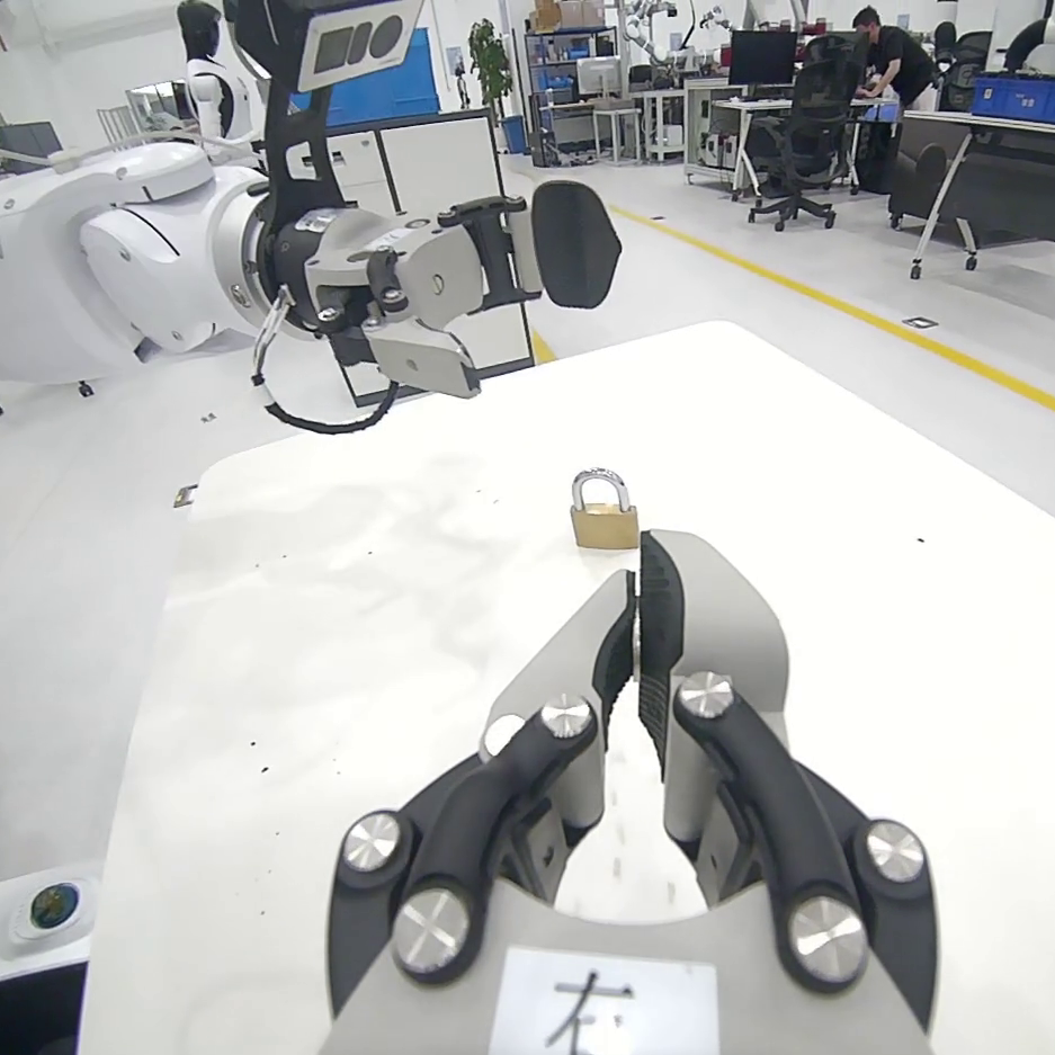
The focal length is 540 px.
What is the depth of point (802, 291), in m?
2.744
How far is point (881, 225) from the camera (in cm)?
354.3
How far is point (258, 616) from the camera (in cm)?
37.0
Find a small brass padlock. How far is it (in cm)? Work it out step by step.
Pixel: (604, 517)
Opposite edges: (570, 508), (636, 508)
Apparent span = 636 - 570 = 66 px
True span ≈ 4.5 cm
Depth = focal length * true span / apparent span = 540 * 4.5 / 66 = 36.8 cm
